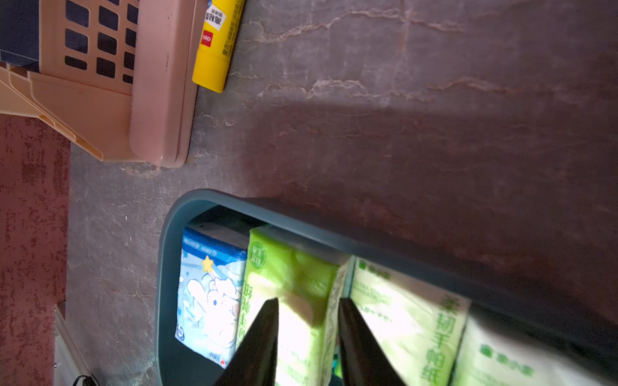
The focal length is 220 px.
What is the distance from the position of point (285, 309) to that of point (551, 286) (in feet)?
0.412

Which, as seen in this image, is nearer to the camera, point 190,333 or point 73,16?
point 190,333

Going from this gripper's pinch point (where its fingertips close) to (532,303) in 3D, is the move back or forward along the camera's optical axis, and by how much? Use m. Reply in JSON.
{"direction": "back", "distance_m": 0.039}

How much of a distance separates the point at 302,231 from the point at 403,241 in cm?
7.5

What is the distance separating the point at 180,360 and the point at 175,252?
82mm

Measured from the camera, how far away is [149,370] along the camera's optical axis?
303 millimetres

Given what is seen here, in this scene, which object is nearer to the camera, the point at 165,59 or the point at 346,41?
the point at 346,41

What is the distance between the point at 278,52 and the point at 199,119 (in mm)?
106

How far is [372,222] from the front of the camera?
140mm

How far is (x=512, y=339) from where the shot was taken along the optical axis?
0.086 m

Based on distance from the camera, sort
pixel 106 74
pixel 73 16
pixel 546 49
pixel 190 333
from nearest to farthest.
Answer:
pixel 546 49, pixel 190 333, pixel 73 16, pixel 106 74

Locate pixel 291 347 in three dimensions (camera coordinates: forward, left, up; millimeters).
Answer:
(102, 6, -70)

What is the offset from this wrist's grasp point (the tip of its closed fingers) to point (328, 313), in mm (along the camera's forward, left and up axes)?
(2, -10, -2)

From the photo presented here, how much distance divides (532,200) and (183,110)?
0.860 ft

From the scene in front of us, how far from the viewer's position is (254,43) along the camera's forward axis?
0.590ft

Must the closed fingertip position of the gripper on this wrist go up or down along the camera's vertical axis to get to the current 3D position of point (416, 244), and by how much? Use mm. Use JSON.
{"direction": "up", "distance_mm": 20}

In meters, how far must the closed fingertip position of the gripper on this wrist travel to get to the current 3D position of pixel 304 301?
0.004

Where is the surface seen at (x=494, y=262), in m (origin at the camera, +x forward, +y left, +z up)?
(0.111, -0.097, -0.036)

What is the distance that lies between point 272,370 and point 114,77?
28.0 cm

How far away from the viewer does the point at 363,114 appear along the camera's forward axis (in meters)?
0.140

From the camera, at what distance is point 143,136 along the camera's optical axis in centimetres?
22.0

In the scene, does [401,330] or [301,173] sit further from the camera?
[301,173]

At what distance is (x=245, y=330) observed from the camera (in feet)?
0.383

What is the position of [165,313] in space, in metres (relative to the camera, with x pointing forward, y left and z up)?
(0.152, 0.098, -0.082)

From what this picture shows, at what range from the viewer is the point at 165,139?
20.5cm

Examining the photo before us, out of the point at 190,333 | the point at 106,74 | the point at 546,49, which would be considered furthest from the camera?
the point at 106,74

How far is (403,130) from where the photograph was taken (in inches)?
5.06
